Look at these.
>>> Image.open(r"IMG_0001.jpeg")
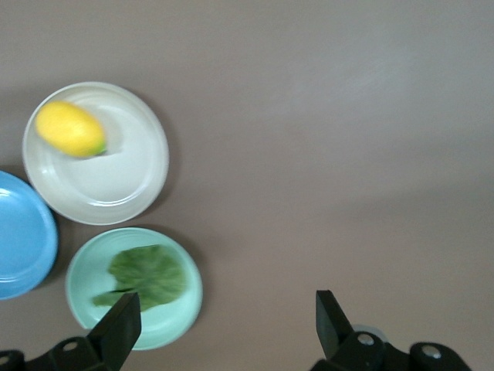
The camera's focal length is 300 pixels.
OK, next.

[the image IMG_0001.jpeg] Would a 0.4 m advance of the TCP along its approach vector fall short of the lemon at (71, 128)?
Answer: no
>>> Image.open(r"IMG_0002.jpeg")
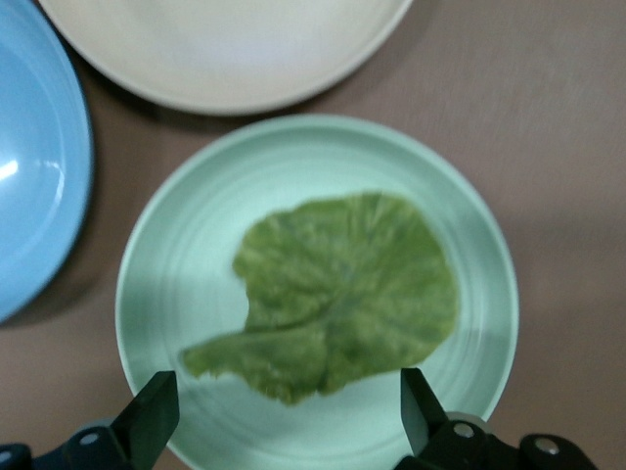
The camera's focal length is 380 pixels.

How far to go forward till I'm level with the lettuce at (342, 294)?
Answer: It's 0.03 m.
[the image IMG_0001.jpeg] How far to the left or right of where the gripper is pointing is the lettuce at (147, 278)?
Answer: About 0.14 m to the left, I think.
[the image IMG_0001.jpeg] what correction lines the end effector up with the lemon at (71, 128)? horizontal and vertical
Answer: About 0.21 m to the left and 0.11 m up.
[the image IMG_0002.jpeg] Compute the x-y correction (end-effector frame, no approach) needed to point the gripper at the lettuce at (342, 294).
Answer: Slide 0.03 m to the right and 0.03 m up.
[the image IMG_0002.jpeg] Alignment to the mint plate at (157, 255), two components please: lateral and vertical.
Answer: Needs 0.07 m to the left and 0.05 m up to point at the mint plate at (157, 255).
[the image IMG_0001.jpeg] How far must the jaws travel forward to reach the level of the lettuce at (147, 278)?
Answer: 0.28 m along the approach axis.
